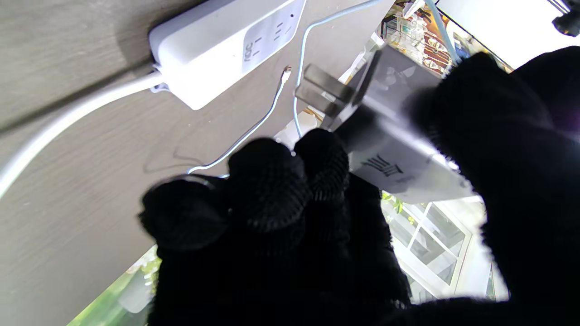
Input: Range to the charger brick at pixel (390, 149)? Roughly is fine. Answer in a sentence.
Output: The camera is separated from the charger brick at pixel (390, 149) by 4 in.
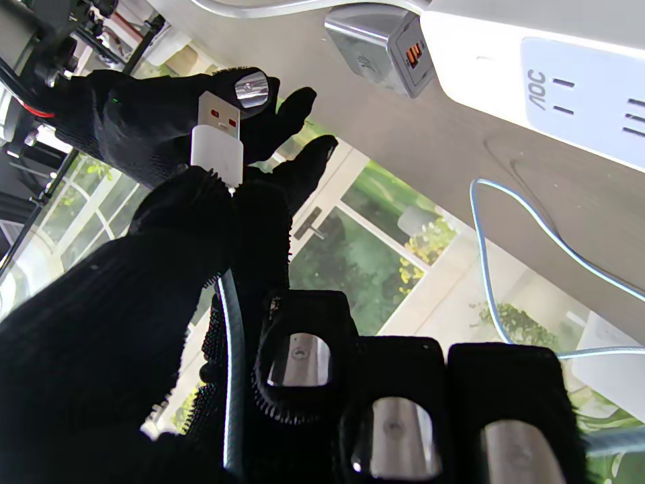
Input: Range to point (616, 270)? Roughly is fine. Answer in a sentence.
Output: The camera is separated from point (616, 270) by 11 in.
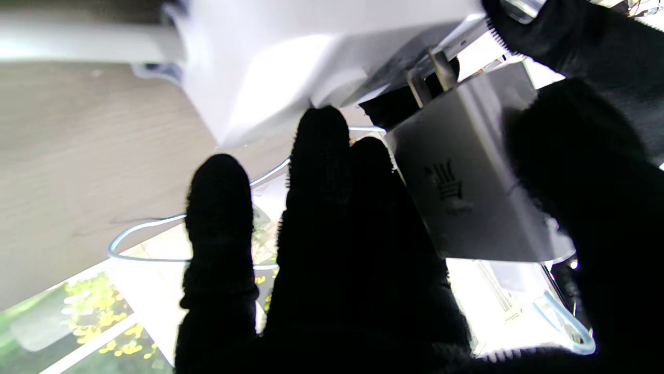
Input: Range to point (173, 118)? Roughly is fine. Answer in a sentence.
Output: The camera is separated from point (173, 118) by 4 in.
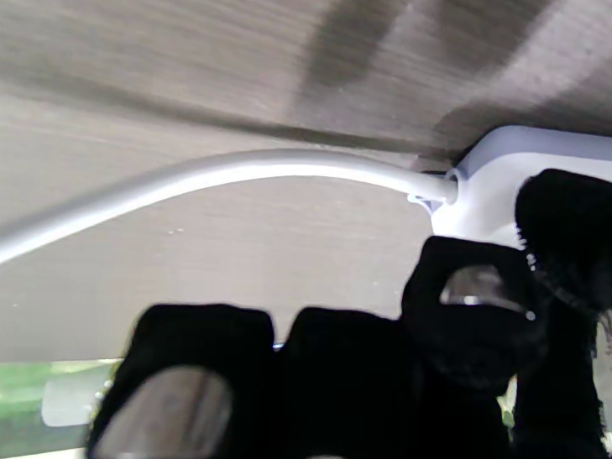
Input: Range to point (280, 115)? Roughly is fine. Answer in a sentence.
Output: The camera is separated from point (280, 115) by 4 in.
